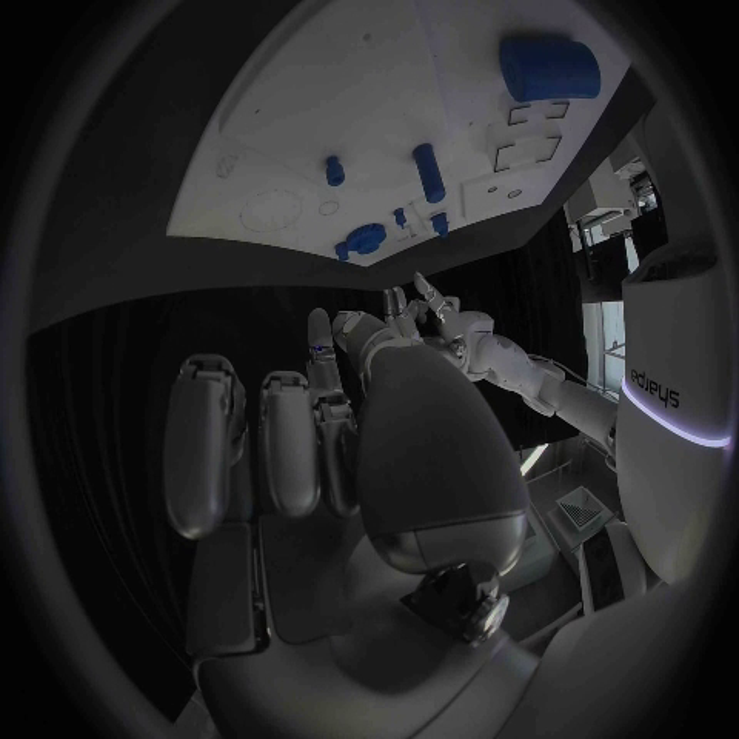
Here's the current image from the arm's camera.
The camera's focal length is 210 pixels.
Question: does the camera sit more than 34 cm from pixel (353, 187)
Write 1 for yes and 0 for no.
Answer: 0

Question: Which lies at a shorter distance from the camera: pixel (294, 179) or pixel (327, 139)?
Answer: Pixel (327, 139).

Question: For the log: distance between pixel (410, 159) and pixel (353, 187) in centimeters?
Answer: 5.3 cm.

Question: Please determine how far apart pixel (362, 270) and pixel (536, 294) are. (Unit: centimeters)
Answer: 133.1 cm.

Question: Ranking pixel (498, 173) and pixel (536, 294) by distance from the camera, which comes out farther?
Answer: Pixel (536, 294).

